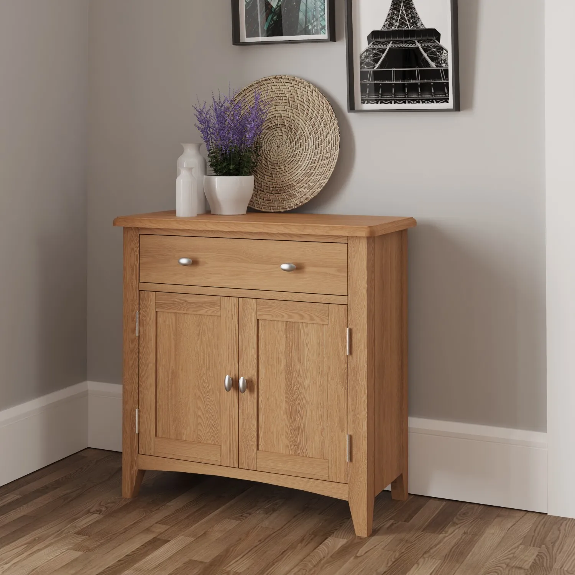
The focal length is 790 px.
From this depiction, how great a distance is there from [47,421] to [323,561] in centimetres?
123

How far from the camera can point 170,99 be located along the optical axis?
9.41ft

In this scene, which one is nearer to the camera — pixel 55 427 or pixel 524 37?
pixel 524 37

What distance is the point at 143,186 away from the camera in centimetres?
294

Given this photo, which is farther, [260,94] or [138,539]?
[260,94]

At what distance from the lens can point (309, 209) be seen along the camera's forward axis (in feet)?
8.87

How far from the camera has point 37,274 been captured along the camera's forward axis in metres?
2.81

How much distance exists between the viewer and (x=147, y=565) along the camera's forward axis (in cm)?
212

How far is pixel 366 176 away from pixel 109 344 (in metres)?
1.19

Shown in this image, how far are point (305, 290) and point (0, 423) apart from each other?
117 centimetres

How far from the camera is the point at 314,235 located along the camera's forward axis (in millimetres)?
2262

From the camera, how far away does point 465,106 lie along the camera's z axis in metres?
2.46

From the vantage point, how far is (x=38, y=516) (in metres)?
2.43

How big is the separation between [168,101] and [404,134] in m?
0.89

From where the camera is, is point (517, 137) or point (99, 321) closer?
point (517, 137)

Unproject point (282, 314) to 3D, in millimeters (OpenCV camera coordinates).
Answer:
(-15, 78, 2326)

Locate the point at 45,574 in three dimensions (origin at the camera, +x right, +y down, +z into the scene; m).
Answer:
(-0.63, 0.75, 2.06)

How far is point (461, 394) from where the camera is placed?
2.56 meters

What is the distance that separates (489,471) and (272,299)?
2.95 feet

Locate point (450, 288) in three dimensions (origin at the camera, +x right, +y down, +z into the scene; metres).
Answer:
(0.52, 0.00, 2.54)

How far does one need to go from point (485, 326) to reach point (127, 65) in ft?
5.23
